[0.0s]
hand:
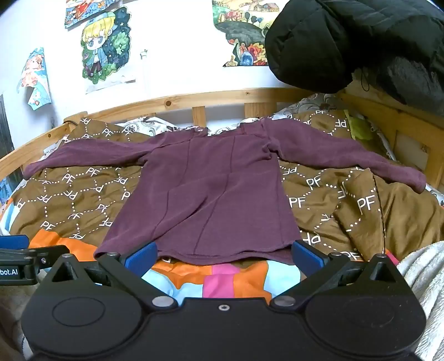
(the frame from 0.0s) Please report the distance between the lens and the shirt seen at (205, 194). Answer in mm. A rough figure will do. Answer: 418 mm.
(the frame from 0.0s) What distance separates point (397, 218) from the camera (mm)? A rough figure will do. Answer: 234 mm.
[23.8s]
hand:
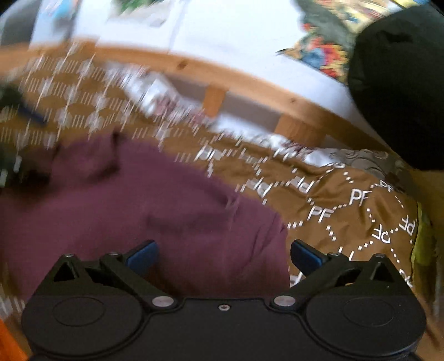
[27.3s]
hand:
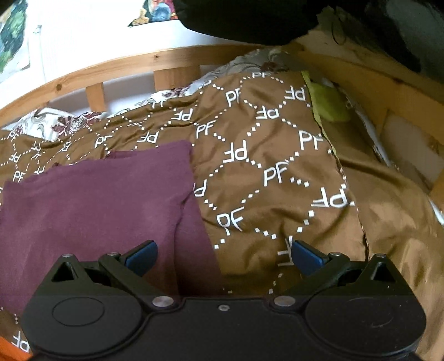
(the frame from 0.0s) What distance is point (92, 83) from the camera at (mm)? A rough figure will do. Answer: 666 mm.
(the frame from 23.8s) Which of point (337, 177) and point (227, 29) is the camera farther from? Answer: Point (227, 29).
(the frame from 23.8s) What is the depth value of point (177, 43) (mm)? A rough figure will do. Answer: 472 mm.
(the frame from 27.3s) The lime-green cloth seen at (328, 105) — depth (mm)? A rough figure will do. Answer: 283 mm.
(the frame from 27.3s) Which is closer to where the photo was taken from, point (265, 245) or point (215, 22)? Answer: Point (265, 245).
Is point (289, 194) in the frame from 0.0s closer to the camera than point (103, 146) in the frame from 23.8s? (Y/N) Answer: N.
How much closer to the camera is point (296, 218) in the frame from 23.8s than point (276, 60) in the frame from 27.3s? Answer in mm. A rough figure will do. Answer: 66 mm.
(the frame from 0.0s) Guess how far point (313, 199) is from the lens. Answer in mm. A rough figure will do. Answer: 374 mm.
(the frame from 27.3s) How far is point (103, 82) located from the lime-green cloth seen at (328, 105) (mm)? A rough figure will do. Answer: 523 mm.
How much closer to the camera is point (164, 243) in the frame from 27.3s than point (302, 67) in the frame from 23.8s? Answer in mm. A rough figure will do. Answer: 237 mm.
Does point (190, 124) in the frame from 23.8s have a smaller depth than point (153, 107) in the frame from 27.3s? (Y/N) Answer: N.
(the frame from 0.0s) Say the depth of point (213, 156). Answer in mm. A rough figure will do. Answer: 539 mm.
